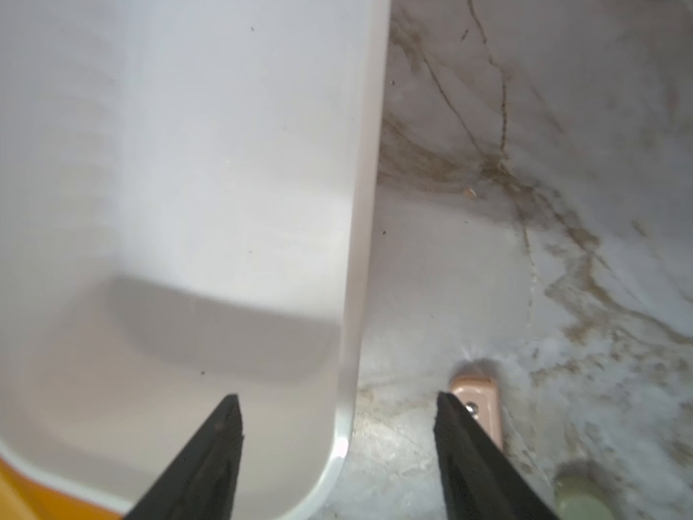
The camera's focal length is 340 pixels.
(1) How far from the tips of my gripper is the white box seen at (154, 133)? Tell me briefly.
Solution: About 16.5 cm from the white box seen at (154, 133).
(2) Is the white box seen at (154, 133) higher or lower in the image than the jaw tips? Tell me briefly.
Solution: The white box seen at (154, 133) is higher in the image.
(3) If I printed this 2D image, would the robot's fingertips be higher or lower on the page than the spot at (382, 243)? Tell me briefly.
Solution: The robot's fingertips are lower in the 2D image.
